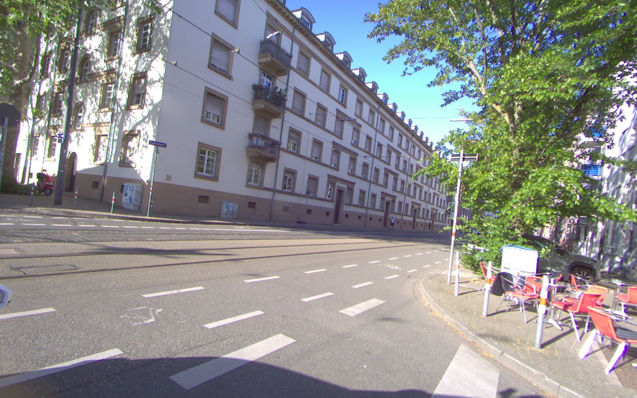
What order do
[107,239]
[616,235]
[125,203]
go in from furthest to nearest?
[616,235] > [125,203] > [107,239]

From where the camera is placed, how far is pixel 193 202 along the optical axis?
19414mm

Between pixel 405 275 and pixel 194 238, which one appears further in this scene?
pixel 194 238

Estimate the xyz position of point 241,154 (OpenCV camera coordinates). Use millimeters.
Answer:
(-5314, -3503, 22270)

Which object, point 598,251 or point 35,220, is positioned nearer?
point 35,220

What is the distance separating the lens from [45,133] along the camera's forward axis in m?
24.9

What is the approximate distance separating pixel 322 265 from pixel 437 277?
334 centimetres

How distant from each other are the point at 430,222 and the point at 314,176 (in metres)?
45.7

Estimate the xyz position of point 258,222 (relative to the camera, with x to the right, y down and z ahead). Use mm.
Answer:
(-4376, 964, 23488)

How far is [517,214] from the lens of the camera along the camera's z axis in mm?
7909

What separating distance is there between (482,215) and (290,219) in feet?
63.1

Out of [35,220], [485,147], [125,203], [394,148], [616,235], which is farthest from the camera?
[394,148]

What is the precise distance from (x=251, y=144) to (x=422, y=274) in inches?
630

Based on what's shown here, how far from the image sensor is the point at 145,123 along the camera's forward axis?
17.8 m

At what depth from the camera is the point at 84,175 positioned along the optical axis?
69.0 feet

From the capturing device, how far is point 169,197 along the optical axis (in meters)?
18.1

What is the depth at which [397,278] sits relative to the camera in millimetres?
9283

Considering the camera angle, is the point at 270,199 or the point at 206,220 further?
the point at 270,199

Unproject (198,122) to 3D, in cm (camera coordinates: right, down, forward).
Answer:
(-713, -480, 1918)

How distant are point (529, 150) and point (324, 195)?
77.8ft

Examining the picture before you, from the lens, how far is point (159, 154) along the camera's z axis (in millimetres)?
17296

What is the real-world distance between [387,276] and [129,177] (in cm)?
1579

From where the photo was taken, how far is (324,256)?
11047 millimetres
